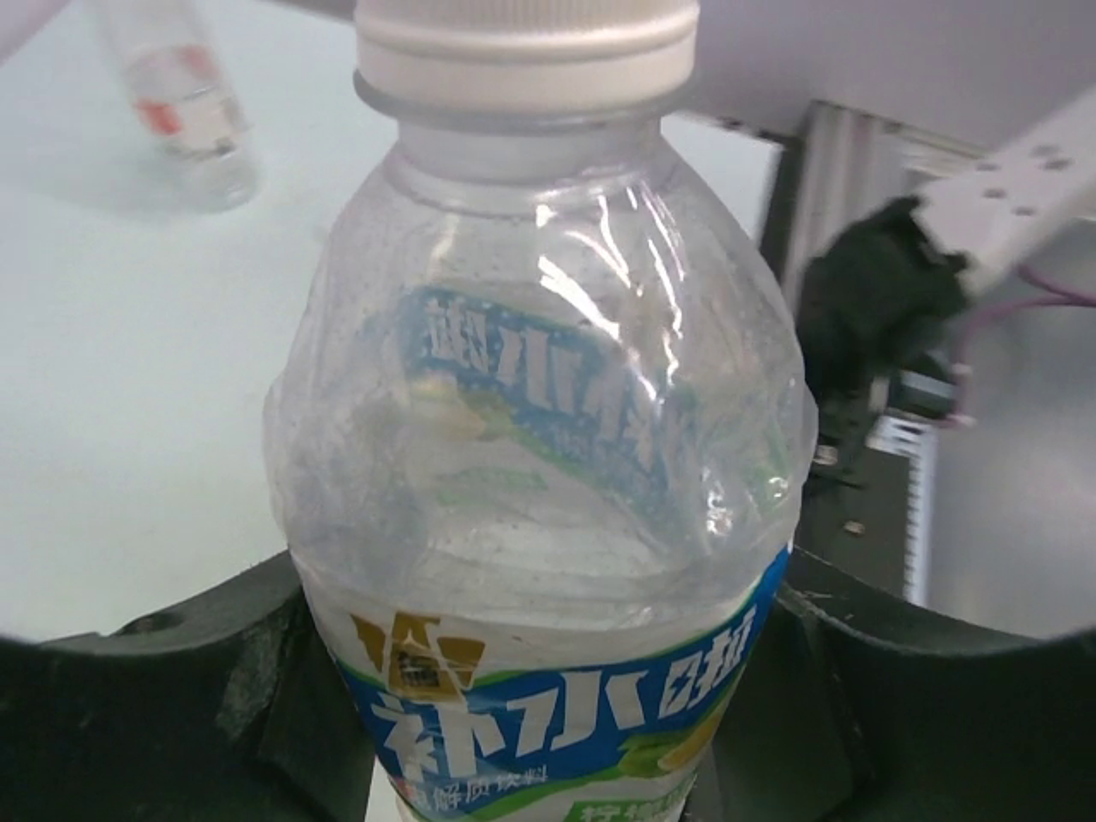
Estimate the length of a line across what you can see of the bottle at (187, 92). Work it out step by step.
True span ≈ 6.4 cm
Edges: (139, 115), (223, 76)
Span in pixels = √((223 - 139)² + (115 - 76)²) = 93 px
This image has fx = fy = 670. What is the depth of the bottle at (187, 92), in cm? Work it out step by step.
Depth = focal length · true span / span in pixels = 670 · 6.4 / 93 = 46.1 cm
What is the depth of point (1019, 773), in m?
0.047
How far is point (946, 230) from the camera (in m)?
0.381
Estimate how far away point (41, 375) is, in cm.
47.0
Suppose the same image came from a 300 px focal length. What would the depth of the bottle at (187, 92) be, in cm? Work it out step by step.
Depth = focal length · true span / span in pixels = 300 · 6.4 / 93 = 20.6 cm
